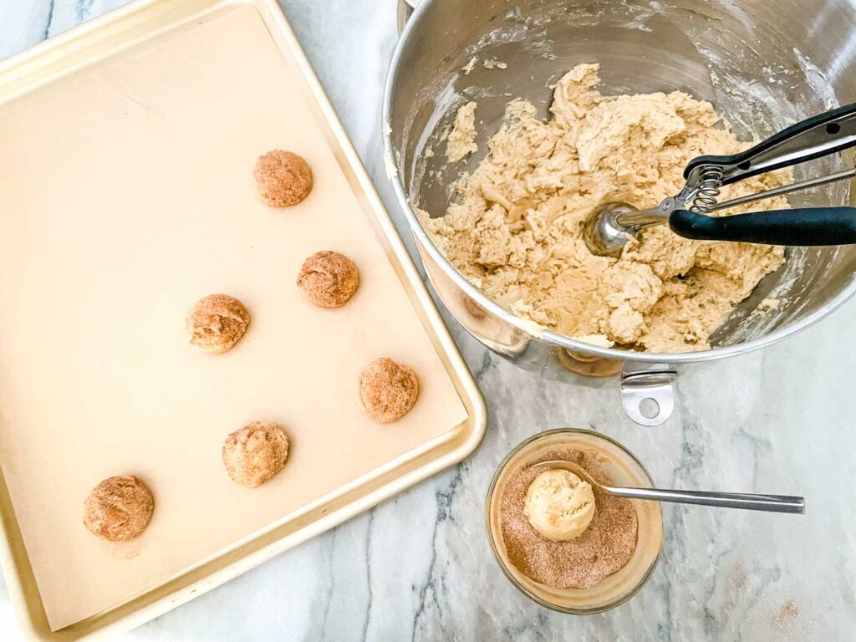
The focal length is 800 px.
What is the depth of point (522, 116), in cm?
46.3
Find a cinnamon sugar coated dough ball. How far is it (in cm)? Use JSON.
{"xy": [118, 508], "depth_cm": 44.7}
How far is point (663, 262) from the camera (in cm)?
44.0
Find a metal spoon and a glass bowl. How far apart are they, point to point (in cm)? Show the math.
Metal spoon: at (688, 496), depth: about 40.8 cm
Glass bowl: at (619, 476), depth: about 44.3 cm
Difference across the image: about 2.6 cm
Depth difference = 44.3 - 40.8 = 3.5 cm
Distance = sqrt(difference across the image^2 + depth difference^2) = sqrt(2.6^2 + 3.5^2) = 4.4 cm
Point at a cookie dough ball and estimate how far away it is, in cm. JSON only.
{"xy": [559, 505], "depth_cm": 41.4}
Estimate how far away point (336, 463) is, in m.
0.467
